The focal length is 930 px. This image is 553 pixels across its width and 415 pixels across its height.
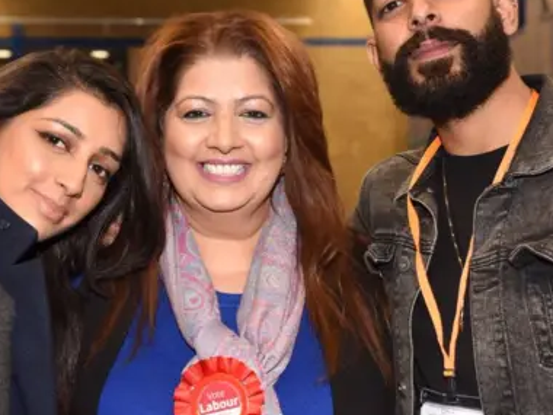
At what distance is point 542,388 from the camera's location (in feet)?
5.40

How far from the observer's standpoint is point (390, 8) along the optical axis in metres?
1.95

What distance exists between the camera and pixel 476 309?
5.63ft

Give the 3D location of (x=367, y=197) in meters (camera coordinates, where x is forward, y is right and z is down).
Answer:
(2.20, 0.21, -0.02)

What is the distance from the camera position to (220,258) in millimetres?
2037

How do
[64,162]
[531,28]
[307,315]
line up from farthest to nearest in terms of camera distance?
[531,28]
[307,315]
[64,162]

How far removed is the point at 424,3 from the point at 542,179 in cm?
44

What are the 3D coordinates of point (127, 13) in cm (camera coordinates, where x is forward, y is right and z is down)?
(755, -121, -157)

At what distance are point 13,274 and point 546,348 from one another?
0.92 meters

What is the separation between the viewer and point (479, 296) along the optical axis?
1.72 m

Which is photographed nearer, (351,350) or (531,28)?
(351,350)

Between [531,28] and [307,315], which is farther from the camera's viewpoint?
[531,28]

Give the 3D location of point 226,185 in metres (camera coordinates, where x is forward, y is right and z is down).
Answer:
(1.88, -0.10, -0.04)

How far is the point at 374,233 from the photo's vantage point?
2048mm

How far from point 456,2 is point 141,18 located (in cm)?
598

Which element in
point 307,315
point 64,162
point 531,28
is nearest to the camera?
point 64,162

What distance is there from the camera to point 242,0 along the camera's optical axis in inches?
307

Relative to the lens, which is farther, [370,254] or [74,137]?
[370,254]

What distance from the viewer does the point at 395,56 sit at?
6.27ft

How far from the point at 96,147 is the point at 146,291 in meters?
0.36

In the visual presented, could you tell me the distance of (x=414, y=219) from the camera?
190 centimetres

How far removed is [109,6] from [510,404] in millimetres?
6487

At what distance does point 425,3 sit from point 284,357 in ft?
2.49
